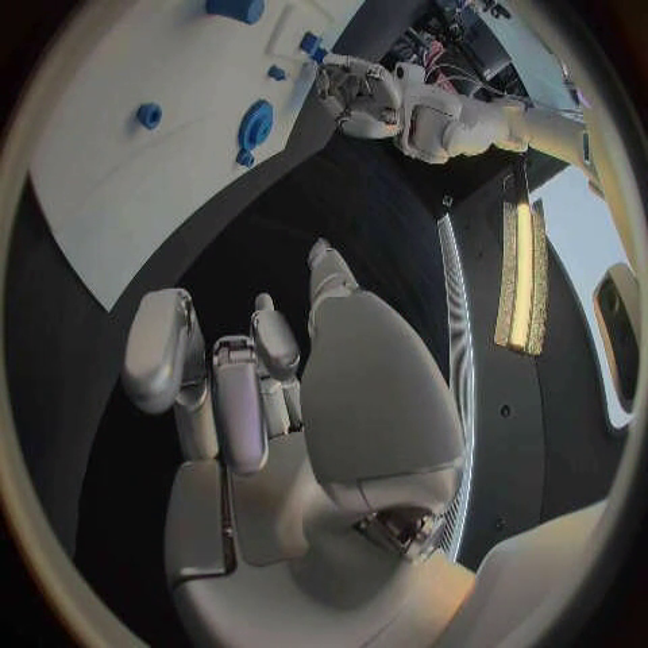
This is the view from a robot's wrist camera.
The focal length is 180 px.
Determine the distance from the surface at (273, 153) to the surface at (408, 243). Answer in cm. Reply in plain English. The distance separating the surface at (273, 153) and the surface at (408, 243) is roughly 148.2 cm.
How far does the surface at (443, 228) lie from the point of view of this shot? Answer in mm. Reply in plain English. The z-distance from the camera to the surface at (443, 228) is 2019 mm.
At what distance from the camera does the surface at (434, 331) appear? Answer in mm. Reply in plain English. In this image, the depth of the surface at (434, 331) is roughly 1239 mm.
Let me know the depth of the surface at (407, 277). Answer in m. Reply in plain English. Seen from the camera, the surface at (407, 277) lies at a depth of 1.256 m.
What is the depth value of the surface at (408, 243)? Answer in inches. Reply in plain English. The surface at (408, 243) sits 56.8 in from the camera.
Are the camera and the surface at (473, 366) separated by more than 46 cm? yes
